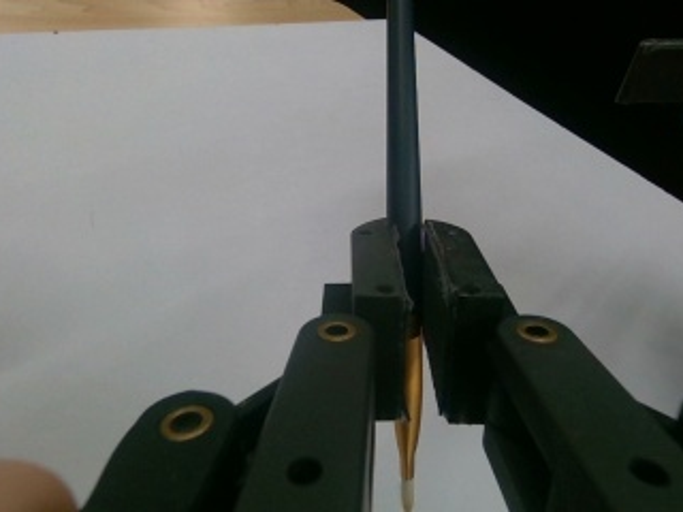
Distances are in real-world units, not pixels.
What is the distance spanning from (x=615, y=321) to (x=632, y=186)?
8.21 inches

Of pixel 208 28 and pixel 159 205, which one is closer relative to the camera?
pixel 159 205

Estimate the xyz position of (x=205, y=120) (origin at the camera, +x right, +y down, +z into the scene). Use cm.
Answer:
(-8.7, -8.8, 30.4)

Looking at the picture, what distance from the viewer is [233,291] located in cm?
21.6

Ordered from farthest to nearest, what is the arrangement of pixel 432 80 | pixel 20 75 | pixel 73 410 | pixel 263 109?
pixel 432 80
pixel 263 109
pixel 20 75
pixel 73 410

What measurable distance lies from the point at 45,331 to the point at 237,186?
12.5 centimetres

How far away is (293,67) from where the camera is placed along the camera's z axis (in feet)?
1.30

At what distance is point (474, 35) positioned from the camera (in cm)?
109.0

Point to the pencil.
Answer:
(400, 129)

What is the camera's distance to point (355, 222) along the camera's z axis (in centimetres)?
27.7

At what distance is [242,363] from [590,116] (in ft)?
3.08

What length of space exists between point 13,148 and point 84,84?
0.08 metres

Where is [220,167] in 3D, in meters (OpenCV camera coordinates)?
(-0.070, -0.052, 0.275)

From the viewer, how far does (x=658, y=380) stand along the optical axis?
0.26m

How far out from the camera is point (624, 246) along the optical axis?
0.35 metres

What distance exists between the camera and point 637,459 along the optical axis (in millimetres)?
47

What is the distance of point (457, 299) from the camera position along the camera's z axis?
7.7 cm

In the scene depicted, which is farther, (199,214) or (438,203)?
(438,203)
